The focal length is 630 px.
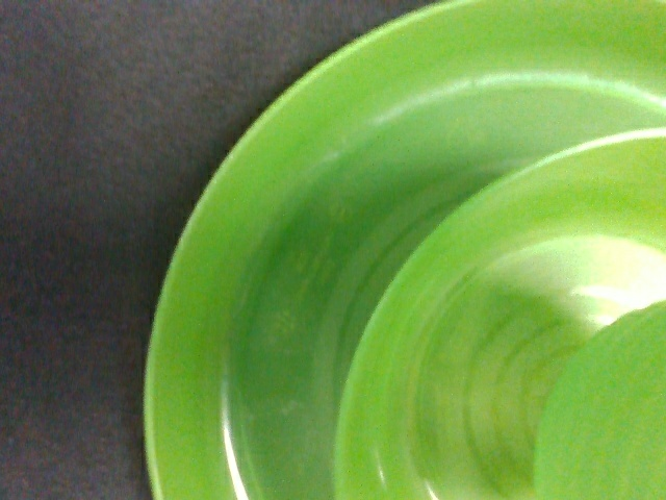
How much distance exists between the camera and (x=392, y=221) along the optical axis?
160mm

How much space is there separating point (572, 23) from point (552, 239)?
0.164 feet

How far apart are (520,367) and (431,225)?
41 mm

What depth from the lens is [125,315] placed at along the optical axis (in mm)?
164

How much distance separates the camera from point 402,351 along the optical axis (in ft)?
0.516

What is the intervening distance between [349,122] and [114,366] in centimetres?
8.6

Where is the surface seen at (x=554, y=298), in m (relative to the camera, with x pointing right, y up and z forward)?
(0.054, -0.012, 0.157)

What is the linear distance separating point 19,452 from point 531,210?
141 mm

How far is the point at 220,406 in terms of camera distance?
157 mm

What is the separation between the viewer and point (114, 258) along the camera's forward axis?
16.4 cm

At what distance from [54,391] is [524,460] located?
0.120 meters

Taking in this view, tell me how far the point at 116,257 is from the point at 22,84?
0.166 ft

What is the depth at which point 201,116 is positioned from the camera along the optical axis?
164 mm

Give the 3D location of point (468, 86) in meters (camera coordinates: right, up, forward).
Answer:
(0.033, 0.040, 0.156)

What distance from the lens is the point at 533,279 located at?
15.7 cm

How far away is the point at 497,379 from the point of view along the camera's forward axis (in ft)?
0.518

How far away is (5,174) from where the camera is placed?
0.540 feet

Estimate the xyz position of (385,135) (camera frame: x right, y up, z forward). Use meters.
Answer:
(0.013, 0.029, 0.158)
